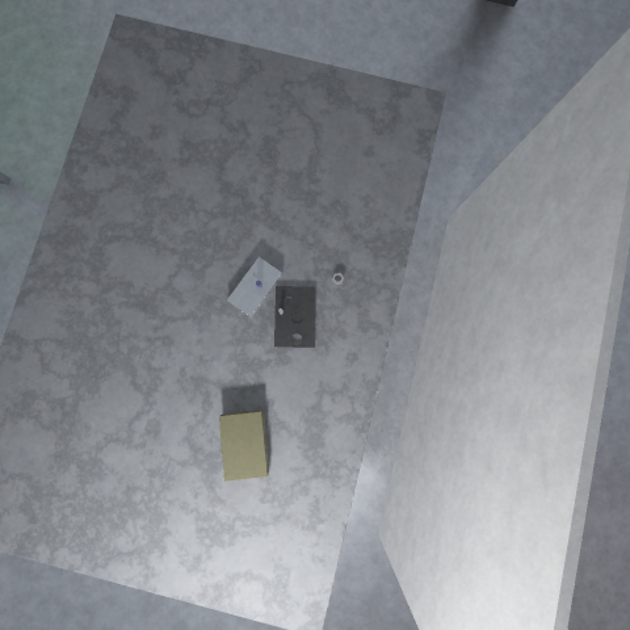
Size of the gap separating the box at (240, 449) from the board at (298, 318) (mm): 150 millimetres
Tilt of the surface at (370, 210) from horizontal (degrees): 0 degrees
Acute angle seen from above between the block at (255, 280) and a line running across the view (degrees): 55 degrees
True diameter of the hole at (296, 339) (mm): 28 millimetres
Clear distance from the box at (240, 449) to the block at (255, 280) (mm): 222 millimetres
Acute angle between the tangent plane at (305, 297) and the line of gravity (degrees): 90 degrees
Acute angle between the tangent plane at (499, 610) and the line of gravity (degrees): 0 degrees
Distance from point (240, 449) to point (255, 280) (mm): 394 millimetres
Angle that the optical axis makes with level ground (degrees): 83 degrees
